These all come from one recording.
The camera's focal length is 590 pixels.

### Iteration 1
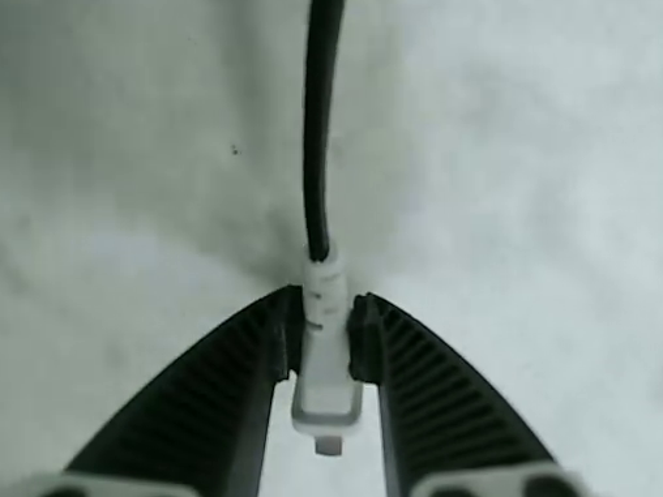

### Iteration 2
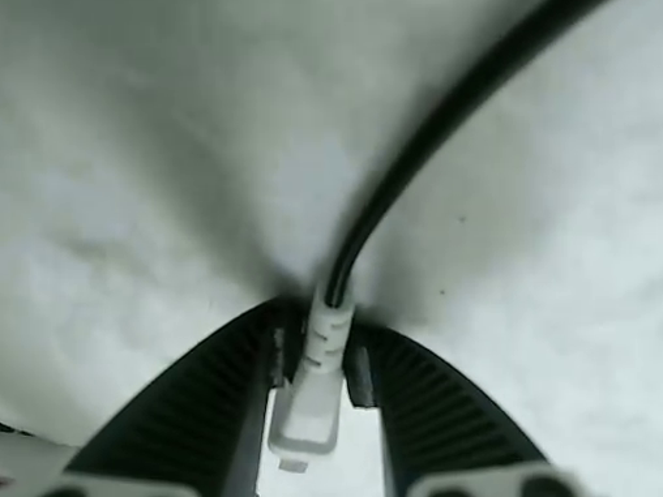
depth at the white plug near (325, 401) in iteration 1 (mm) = 128
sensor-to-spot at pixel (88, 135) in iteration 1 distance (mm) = 116
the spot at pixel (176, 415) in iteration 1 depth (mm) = 94
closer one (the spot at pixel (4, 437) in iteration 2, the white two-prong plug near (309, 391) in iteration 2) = white two-prong plug near (309, 391) in iteration 2
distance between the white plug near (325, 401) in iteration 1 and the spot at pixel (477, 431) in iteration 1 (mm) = 44
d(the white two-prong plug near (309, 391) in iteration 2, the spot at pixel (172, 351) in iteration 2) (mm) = 55
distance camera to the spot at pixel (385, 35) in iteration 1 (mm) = 102
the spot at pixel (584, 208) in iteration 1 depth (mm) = 116
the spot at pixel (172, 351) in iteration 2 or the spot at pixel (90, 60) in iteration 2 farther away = spot at pixel (172, 351) in iteration 2
